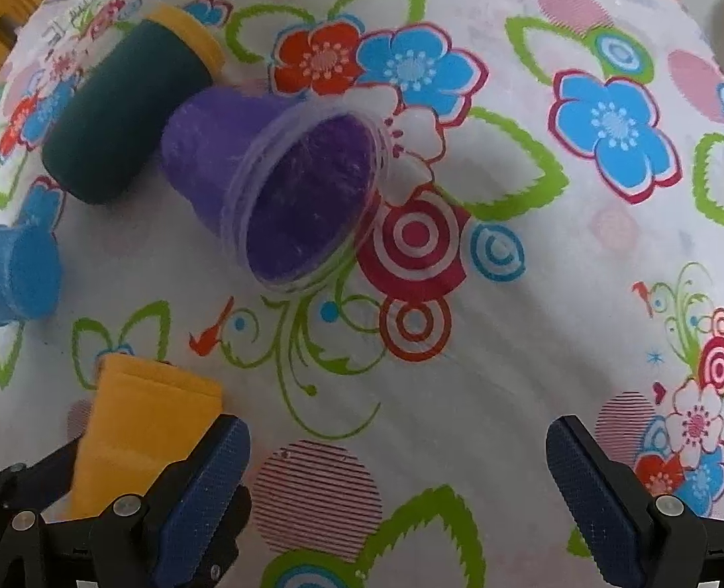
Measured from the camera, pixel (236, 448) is 104 millimetres away.
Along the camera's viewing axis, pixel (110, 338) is 189 millimetres out.
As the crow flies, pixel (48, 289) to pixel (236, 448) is 178 millimetres.
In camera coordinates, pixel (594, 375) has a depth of 154 millimetres.
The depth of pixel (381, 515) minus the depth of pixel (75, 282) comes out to -46 millimetres.
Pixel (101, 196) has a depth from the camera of 184 millimetres.
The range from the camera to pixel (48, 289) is 188 millimetres.
